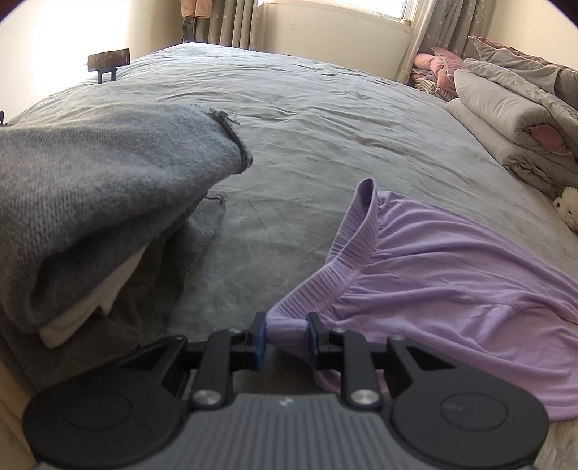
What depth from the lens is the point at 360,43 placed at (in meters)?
1.722

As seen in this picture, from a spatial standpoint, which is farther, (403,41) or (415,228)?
(403,41)

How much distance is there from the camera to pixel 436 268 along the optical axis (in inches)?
8.67

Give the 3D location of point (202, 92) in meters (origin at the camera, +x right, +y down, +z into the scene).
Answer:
(-0.181, -0.355, 0.495)

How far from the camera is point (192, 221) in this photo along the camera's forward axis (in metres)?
0.200

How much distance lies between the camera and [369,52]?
1.757 meters

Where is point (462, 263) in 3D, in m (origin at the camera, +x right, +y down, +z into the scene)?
(0.179, 0.009, 0.231)

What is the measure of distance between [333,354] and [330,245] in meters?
0.149

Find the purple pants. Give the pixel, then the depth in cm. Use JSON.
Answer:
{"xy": [433, 282], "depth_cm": 21.0}

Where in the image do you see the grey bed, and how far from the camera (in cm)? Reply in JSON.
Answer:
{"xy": [307, 137], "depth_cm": 38.4}

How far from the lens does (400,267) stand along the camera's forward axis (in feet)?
0.706

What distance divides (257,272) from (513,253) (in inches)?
11.95

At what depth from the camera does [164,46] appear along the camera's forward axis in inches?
64.34

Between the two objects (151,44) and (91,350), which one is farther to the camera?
(151,44)

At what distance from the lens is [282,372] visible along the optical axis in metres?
0.152

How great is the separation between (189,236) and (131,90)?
0.623 m

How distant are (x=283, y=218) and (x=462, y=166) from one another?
0.446 meters

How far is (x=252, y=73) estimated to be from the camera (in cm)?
69.8

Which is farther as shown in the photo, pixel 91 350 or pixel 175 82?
pixel 175 82
